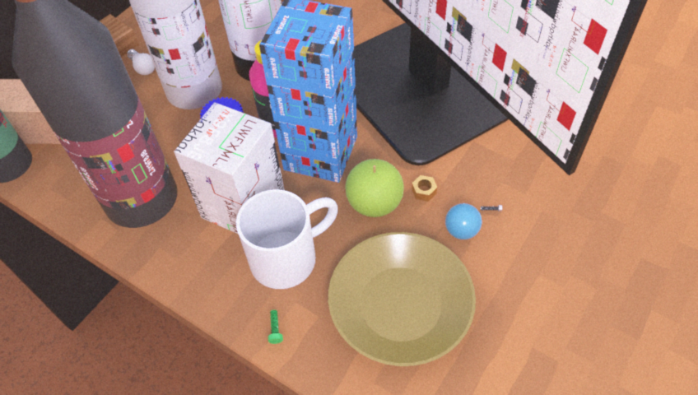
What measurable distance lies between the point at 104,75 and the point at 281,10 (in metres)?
0.185

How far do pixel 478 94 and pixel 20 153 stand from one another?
0.573 meters

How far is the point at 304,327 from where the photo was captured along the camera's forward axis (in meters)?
0.662

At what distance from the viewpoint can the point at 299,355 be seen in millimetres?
645

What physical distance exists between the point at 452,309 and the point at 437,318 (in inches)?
0.70

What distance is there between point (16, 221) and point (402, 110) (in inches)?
31.81

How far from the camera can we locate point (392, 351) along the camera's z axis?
2.067ft

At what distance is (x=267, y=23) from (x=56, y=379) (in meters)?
1.047

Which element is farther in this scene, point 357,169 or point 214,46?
point 214,46

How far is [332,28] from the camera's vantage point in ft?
2.048

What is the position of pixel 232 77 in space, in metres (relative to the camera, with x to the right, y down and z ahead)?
(-0.159, -0.163, 0.873)

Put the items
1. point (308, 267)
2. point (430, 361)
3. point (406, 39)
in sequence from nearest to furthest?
point (430, 361) < point (308, 267) < point (406, 39)

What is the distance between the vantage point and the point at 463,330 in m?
0.630

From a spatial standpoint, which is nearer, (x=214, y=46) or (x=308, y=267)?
(x=308, y=267)

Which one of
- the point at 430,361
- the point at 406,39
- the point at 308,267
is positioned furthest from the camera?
the point at 406,39

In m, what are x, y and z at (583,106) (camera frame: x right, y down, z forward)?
(0.210, -0.082, 0.575)

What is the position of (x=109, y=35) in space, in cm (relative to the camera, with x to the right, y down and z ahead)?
(-21.7, -14.6, 57.8)

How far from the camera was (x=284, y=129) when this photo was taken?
712 mm

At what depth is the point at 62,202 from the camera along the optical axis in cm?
76.3

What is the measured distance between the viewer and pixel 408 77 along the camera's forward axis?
848mm

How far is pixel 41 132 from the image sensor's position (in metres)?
0.797

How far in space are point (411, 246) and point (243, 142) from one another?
0.690ft
